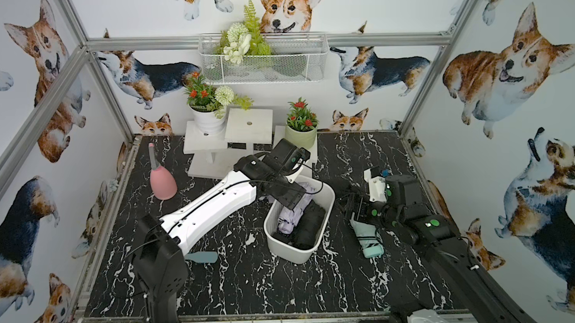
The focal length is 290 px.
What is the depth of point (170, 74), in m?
1.05
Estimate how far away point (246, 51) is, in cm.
81.0
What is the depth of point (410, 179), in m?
0.61
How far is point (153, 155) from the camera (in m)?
0.92
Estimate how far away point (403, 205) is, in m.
0.60
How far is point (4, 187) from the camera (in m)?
0.59
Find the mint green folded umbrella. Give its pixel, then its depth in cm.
(367, 235), 90.1 cm
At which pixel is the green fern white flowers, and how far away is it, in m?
(240, 39), 0.807 m
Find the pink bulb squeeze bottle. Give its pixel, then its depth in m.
(164, 186), 0.998 m
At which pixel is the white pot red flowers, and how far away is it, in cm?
(207, 107), 90.5 cm
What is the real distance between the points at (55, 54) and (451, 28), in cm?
121.3
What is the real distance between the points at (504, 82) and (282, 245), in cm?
75.5
